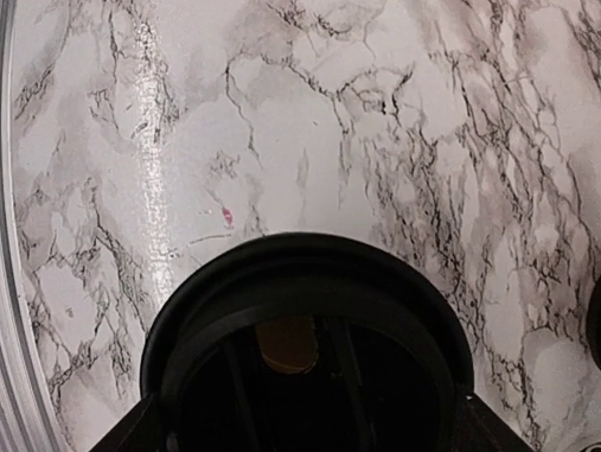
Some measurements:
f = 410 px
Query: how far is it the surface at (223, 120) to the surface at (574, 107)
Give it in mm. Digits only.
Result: 208
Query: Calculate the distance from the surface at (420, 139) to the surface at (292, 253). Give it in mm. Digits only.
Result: 140
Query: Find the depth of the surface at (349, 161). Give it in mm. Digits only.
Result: 210
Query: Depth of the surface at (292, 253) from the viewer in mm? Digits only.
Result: 94
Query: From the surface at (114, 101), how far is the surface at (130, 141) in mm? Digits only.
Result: 27
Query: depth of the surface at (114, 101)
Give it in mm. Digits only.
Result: 211
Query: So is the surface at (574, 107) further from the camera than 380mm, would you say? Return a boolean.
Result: False
